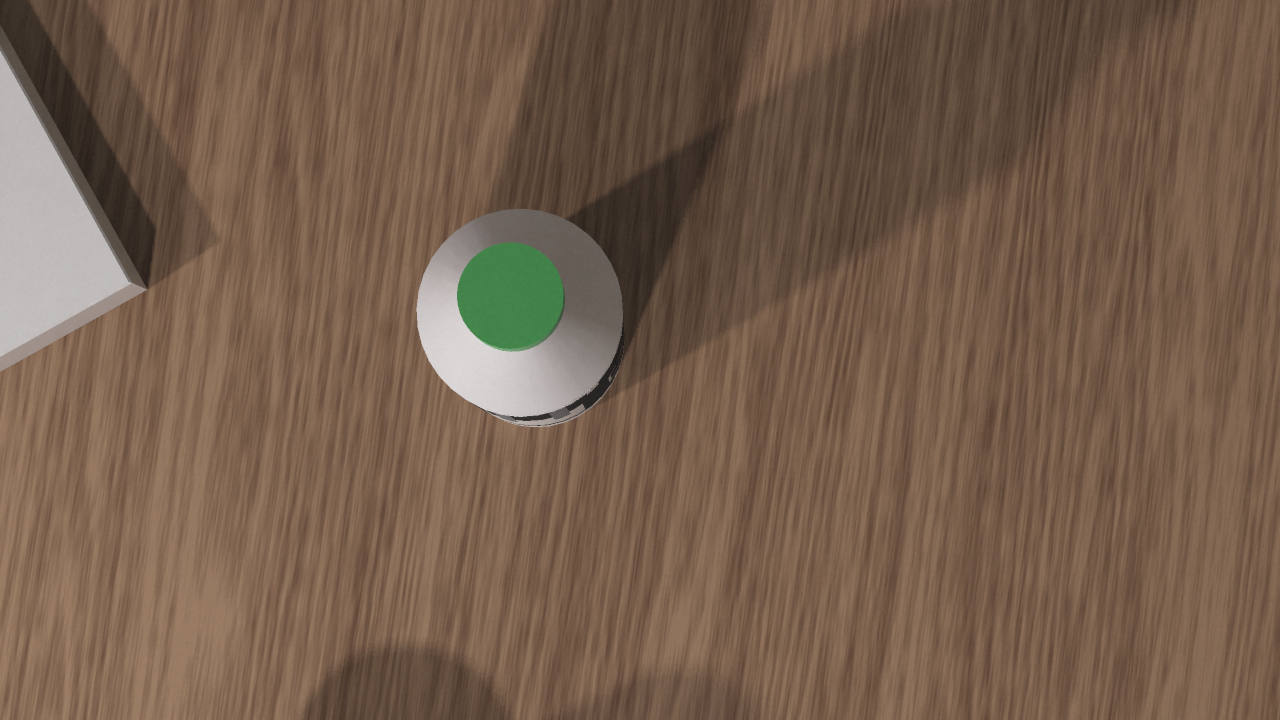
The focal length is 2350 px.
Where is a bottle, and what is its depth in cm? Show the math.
Location: (523, 317)
Opposite edges: (479, 406), (570, 223)
Apparent size = √((570 - 479)² + (406 - 223)²) = 204 px
Real size ≈ 6.2 cm
Depth = focal length · real size / apparent size = 2350 · 6.2 / 204 = 71.4 cm
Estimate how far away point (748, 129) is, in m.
0.847
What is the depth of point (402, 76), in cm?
84.8
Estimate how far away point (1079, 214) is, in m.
0.846
